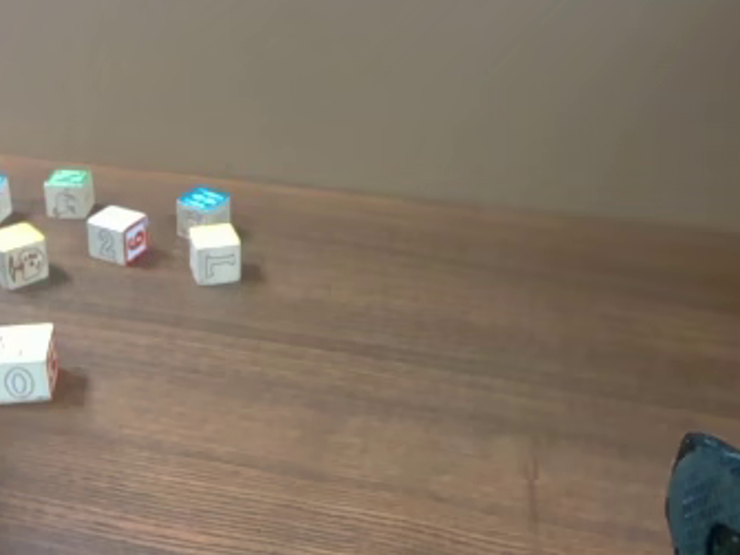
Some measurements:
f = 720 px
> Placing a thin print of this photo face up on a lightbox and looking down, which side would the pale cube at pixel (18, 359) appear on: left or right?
Left
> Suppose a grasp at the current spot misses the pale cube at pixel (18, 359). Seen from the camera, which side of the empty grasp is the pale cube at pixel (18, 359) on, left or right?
Left
